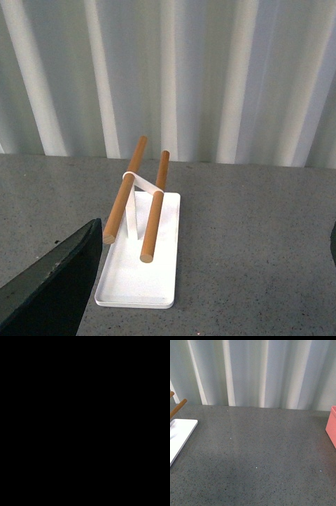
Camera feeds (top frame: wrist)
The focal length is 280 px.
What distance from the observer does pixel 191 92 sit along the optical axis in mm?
610

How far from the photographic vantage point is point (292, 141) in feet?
2.132

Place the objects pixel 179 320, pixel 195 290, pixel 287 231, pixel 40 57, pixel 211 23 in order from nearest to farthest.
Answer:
pixel 179 320, pixel 195 290, pixel 287 231, pixel 211 23, pixel 40 57

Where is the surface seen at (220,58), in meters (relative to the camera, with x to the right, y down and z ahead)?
(0.109, -0.226, 0.576)

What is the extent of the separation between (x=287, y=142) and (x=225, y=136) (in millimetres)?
155

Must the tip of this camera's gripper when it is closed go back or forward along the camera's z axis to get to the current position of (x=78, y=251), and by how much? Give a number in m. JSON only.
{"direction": "back", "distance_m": 0.019}

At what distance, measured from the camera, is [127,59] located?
599 millimetres

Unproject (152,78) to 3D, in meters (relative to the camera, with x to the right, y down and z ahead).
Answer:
(-0.033, -0.196, 0.616)

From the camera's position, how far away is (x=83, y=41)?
58.6cm

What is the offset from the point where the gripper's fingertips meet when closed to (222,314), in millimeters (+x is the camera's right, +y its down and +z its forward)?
(56, 169, 258)

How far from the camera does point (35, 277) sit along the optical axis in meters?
0.071

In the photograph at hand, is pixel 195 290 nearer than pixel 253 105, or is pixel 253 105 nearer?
pixel 195 290

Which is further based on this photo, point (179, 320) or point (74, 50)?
point (74, 50)

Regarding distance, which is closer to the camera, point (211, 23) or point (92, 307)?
point (92, 307)

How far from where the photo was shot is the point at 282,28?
53.3 centimetres

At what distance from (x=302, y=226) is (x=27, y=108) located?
0.664 metres

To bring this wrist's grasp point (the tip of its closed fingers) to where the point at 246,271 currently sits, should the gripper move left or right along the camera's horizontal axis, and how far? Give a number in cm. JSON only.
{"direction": "right", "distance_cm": 10.3}

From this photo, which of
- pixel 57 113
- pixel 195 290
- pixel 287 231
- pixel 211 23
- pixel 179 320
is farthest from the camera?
pixel 57 113

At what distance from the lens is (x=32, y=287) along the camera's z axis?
6.7 cm

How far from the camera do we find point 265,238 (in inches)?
18.71

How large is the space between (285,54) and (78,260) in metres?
0.610

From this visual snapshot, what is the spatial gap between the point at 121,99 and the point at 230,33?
0.267 meters

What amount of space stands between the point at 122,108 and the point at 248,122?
0.290m

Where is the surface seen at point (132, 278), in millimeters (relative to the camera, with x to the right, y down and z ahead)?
(-51, 161, 406)

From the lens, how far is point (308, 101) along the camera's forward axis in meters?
0.587

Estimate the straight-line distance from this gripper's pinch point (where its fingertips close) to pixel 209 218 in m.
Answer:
0.433

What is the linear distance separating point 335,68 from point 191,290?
1.742ft
